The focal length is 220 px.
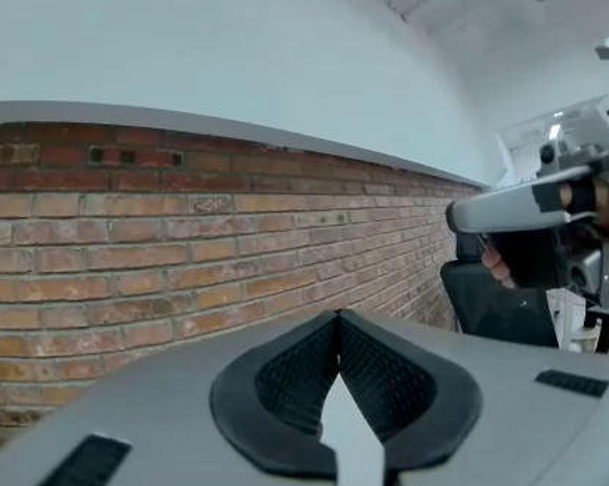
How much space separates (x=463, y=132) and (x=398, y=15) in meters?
1.19

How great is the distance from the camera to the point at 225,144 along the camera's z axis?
565 millimetres

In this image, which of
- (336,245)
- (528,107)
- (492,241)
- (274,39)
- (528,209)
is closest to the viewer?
(528,209)

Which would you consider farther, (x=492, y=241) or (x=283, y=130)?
(x=283, y=130)

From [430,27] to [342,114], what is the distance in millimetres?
2215

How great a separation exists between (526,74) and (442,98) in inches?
70.05

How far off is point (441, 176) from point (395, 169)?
51.3 cm

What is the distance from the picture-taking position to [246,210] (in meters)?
0.60

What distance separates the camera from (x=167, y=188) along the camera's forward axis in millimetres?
488

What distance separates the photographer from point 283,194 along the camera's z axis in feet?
2.18

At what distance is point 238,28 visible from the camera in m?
0.43

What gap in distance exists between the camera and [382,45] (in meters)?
0.87

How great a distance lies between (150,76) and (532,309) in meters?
1.50

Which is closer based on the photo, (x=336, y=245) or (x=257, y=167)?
(x=257, y=167)

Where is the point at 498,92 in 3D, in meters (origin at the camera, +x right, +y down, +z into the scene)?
(2.500, -1.912, 1.813)

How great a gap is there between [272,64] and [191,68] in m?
0.23

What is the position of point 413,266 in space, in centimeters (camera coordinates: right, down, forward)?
(54.8, 13.3, 105.8)

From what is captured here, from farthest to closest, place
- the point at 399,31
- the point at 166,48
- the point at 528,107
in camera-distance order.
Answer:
the point at 528,107
the point at 399,31
the point at 166,48

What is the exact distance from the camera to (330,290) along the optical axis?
2.442 ft

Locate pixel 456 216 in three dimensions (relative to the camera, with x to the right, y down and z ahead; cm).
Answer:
(9.7, -1.5, 12.3)

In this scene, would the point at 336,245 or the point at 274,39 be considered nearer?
the point at 274,39

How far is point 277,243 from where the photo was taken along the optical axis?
25.54 inches

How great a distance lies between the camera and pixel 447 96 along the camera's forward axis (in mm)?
1433
